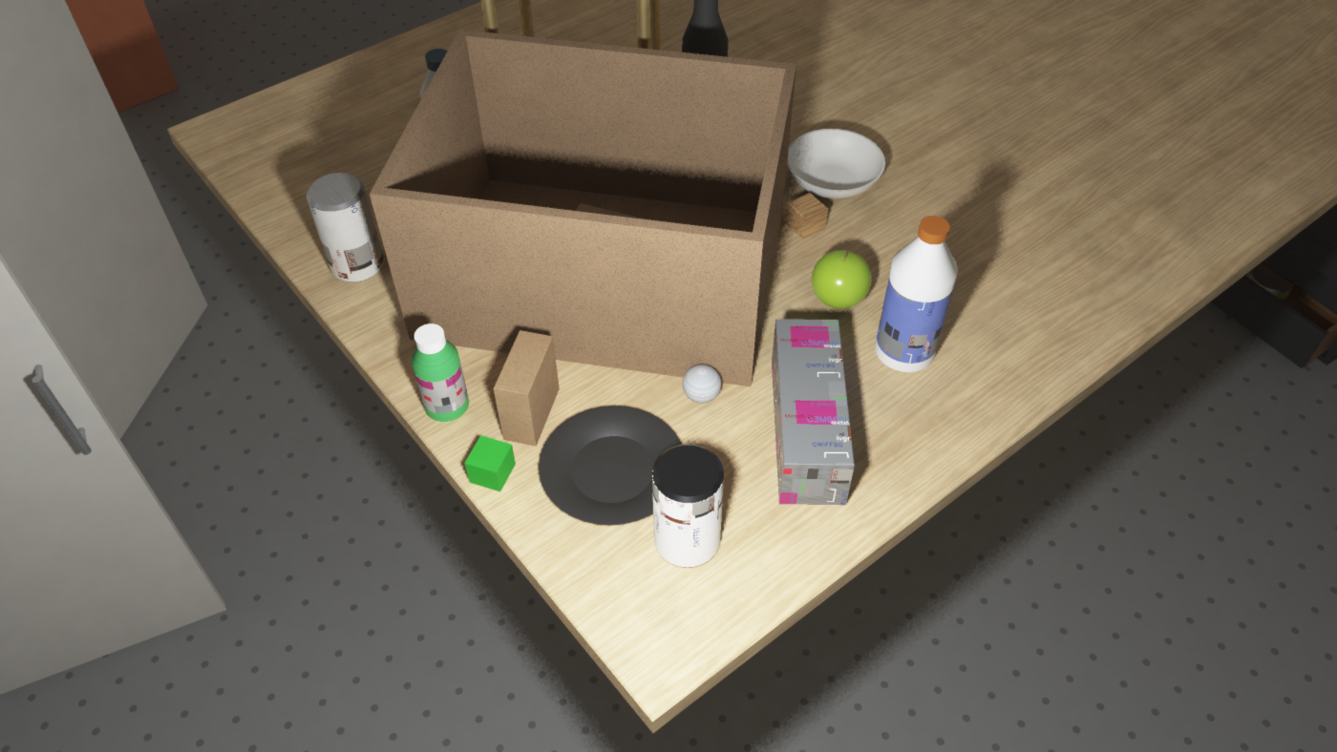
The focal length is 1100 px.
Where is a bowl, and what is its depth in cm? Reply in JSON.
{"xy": [835, 162], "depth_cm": 147.8}
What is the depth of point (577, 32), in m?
1.688
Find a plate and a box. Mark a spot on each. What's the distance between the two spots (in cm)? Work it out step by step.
Plate: at (604, 464), depth: about 116.1 cm
Box: at (527, 387), depth: about 111.8 cm
Offset across the image: about 11.1 cm
Depth offset = 116.1 - 111.8 = 4.3 cm
Total distance = sqrt(offset across the image^2 + depth offset^2) = sqrt(11.1^2 + 4.3^2) = 11.9 cm
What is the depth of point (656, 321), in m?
1.179
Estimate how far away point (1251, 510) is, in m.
1.915
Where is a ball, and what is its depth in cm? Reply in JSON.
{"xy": [701, 384], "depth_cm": 118.7}
